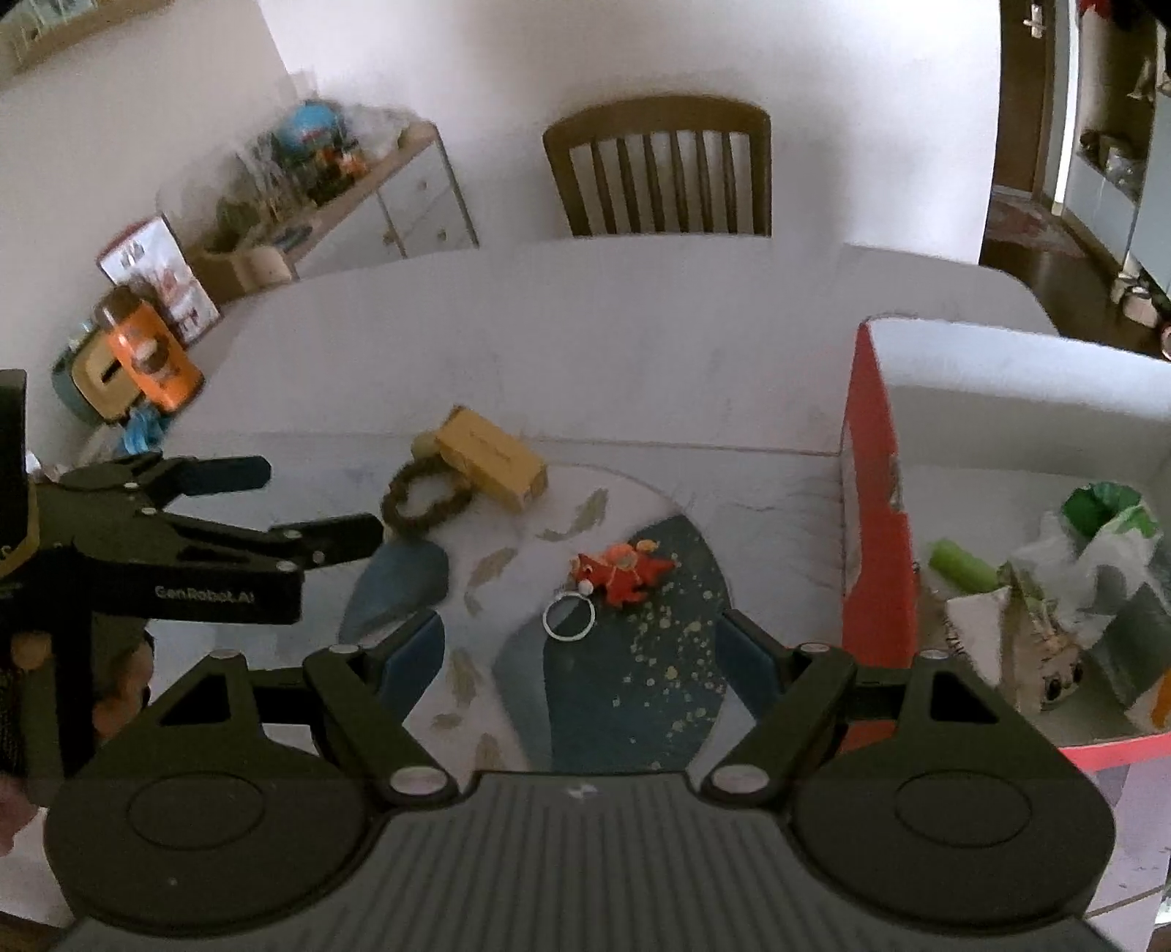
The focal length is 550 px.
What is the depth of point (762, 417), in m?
0.343
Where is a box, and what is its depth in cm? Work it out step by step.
Pixel: (498, 464)
Edge pixels: (442, 425), (541, 494)
Size in the image = sqrt((541 - 442)^2 + (494 - 425)^2) = 121 px
True size ≈ 7.7 cm
Depth = focal length * true size / size in the image = 550 * 7.7 / 121 = 35.0 cm
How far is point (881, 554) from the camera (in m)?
0.196
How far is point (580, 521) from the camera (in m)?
0.322
